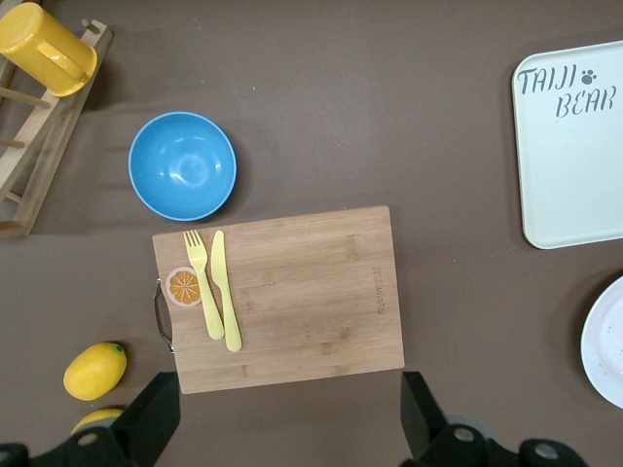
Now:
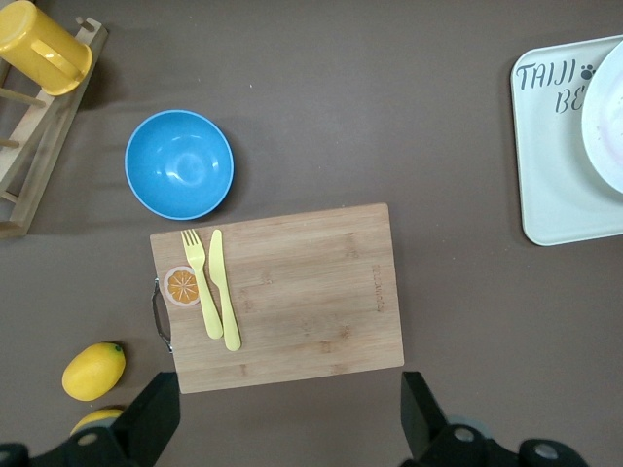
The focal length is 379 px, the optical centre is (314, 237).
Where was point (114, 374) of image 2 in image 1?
[115, 373]
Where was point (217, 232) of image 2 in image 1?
[219, 233]
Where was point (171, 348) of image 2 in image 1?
[173, 349]
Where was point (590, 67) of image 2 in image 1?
[590, 72]
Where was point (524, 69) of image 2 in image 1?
[525, 74]
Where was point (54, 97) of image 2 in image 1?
[58, 98]
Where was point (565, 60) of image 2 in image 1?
[565, 65]
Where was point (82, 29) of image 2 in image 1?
[87, 31]
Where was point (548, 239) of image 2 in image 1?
[548, 243]
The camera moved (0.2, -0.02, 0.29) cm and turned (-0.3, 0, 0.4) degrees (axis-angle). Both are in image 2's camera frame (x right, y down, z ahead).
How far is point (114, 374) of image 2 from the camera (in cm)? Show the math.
In image 1: (115, 373)
Lens distortion: small
Without the rotation = (115, 373) rotated by (0.3, 0, -0.4) degrees = (116, 372)
Shift in x = 116 - 114 = 2 px, too small to triangulate
Estimated depth ~ 52.0 cm
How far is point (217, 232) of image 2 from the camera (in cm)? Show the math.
In image 1: (219, 233)
Lens distortion: small
Without the rotation = (219, 233) rotated by (0.3, 0, -0.4) degrees = (219, 232)
Shift in x = 219 - 217 = 2 px, too small to triangulate
Estimated depth ~ 51.5 cm
